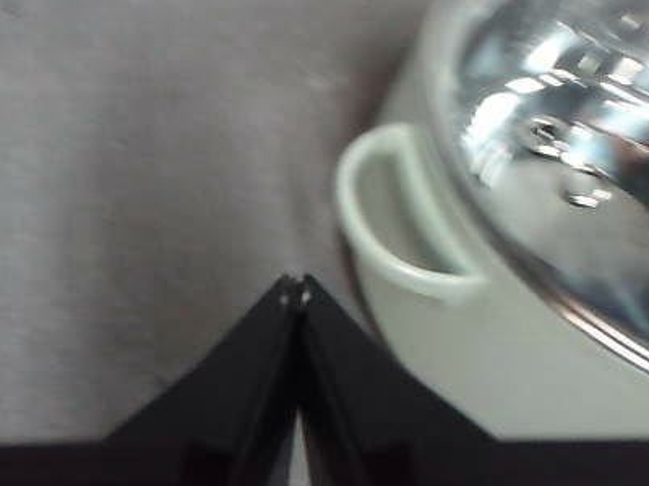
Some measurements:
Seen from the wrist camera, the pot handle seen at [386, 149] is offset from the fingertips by 36 millimetres right.
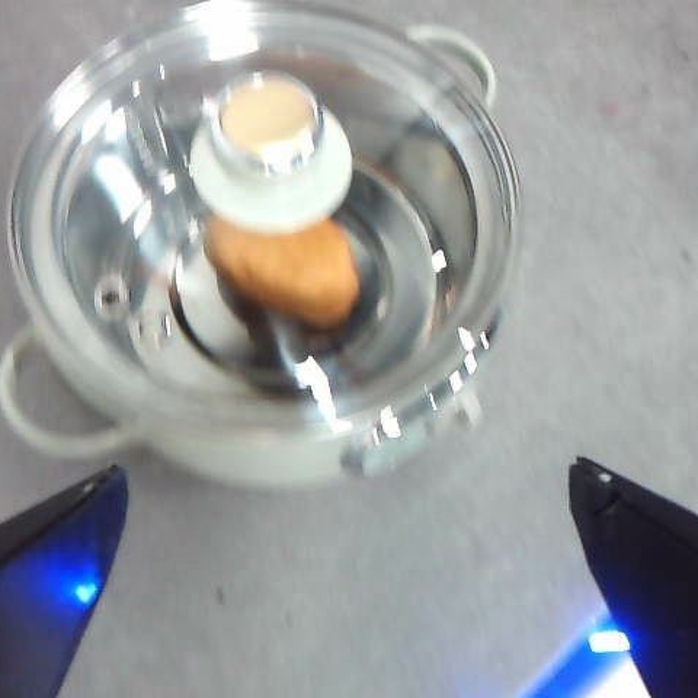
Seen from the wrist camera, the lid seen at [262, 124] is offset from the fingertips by 35 millimetres left.
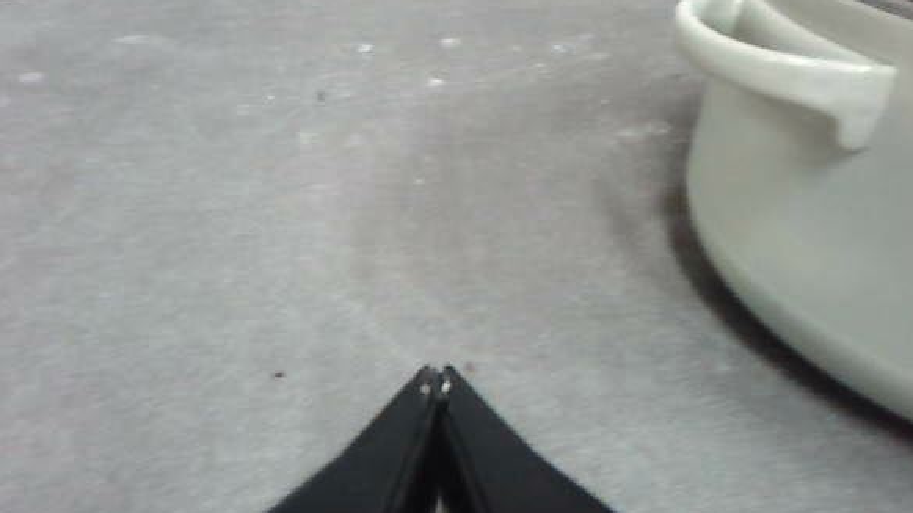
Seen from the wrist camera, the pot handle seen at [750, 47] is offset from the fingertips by 85 millimetres right.
